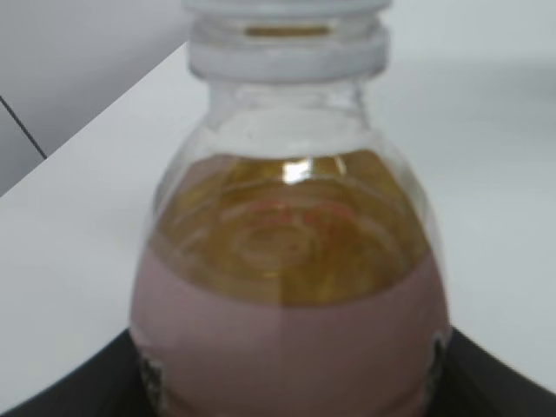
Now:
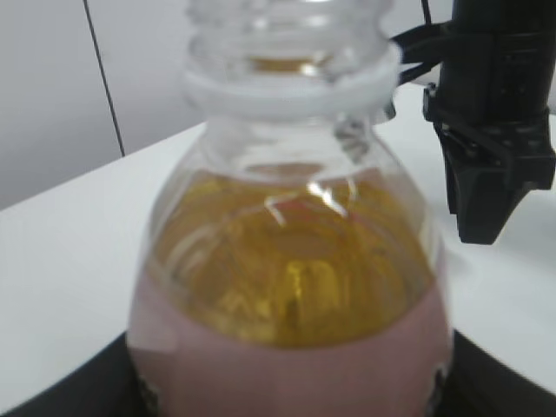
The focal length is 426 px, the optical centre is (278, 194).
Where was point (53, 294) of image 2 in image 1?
[5, 313]
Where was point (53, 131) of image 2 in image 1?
out of view
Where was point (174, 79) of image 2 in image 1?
[69, 63]
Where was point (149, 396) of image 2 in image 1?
on the gripper
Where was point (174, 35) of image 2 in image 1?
[50, 16]
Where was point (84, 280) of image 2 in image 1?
[32, 290]
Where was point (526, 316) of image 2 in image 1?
[455, 183]
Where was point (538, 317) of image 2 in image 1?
[465, 180]
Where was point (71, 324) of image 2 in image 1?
[30, 335]
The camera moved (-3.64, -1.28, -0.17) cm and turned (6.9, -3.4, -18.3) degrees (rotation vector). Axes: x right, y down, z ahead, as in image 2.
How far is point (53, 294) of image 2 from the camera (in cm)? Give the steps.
Same point in image 1: (5, 313)
Lens distortion: small
Without the rotation = (5, 313) rotated by (-6.9, 3.4, 18.3) degrees = (1, 275)
Parallax in x = 1 - 53 = -52 px
Pixels from centre = 1 - 278 = -277 px
Depth = (focal length * move right - pixels from centre * move ahead) / parallax = (426 * (-3.64) - (-277) * (-0.17)) / (-52) = (-1550.64 - 47.09) / (-52) = -1597.73 / (-52) = 30.7 cm
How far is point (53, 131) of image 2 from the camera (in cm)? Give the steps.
Same point in image 1: out of view, so can't triangulate
Depth ≈ 49.5 cm
